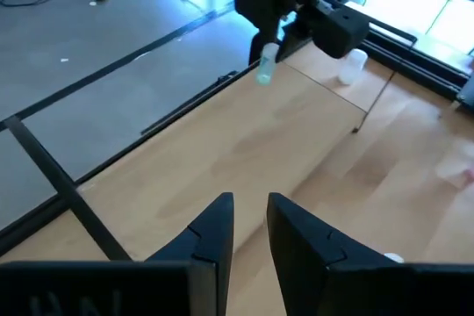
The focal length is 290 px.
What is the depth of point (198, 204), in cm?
35.8
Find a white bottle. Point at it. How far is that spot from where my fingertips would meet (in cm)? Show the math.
Where the fingertips would meet: pixel (250, 210), depth ≈ 11.0 cm
White bottle: pixel (355, 61), depth ≈ 52.7 cm
Ahead = object depth - fingertip depth = 52.7 - 11.0 = 41.7 cm
Right of the fingertips ≈ 23.5 cm
Down from the fingertips ≈ -20.5 cm
Total distance = sqrt(ahead^2 + right^2 + down^2) = sqrt(41.7^2 + 23.5^2 + (-20.5)^2) = 52.1 cm
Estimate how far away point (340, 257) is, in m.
0.061
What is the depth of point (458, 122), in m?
0.520
